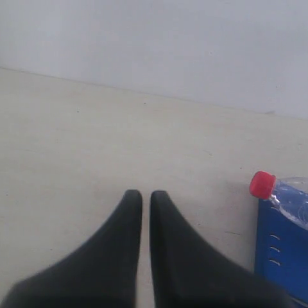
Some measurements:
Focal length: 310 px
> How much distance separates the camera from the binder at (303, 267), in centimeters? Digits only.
36.4
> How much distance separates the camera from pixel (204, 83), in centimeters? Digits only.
69.1
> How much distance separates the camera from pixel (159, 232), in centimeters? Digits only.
8.3
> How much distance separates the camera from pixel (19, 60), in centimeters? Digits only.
65.2
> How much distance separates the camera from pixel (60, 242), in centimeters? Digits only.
33.5
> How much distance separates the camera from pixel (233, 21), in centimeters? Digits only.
61.5
